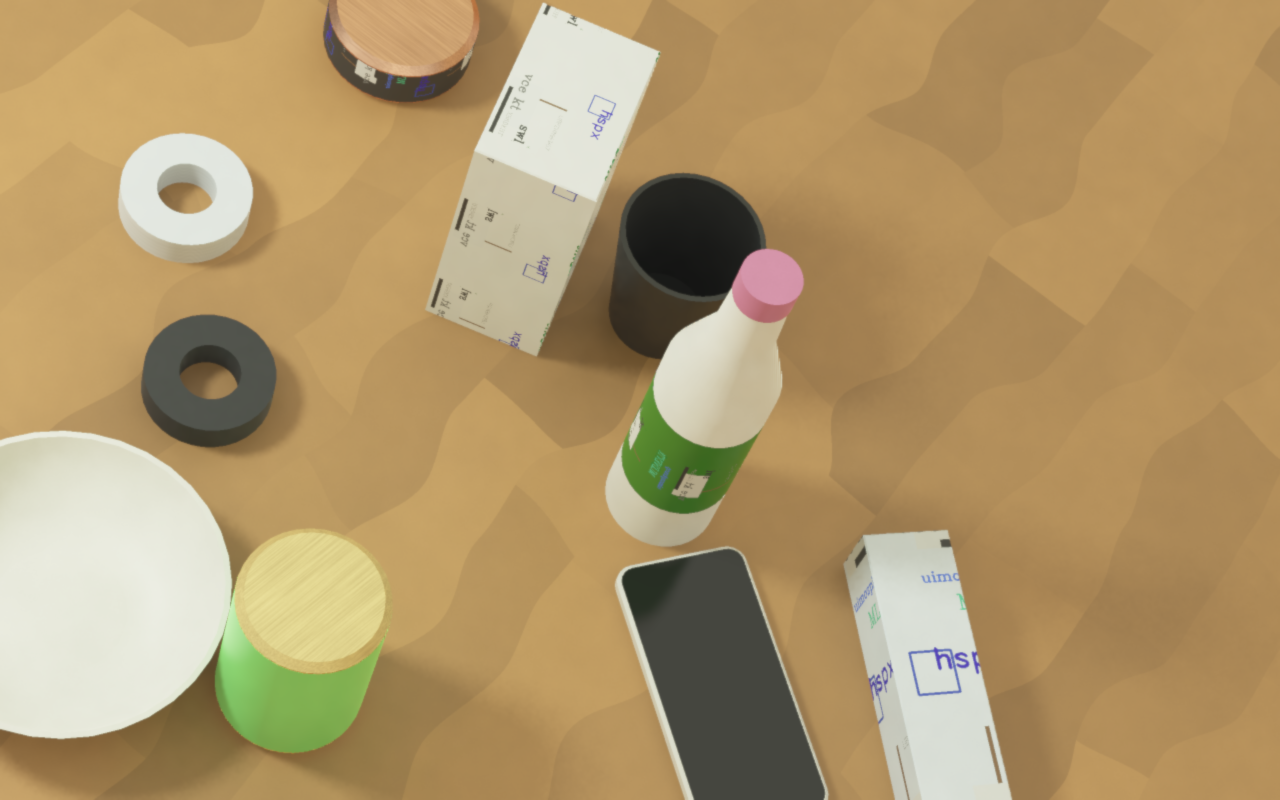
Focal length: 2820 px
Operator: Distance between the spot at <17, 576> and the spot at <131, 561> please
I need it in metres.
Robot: 0.06 m.
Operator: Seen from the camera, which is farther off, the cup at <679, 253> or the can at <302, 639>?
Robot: The cup.
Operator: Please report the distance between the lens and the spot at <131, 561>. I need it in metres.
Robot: 1.41 m.
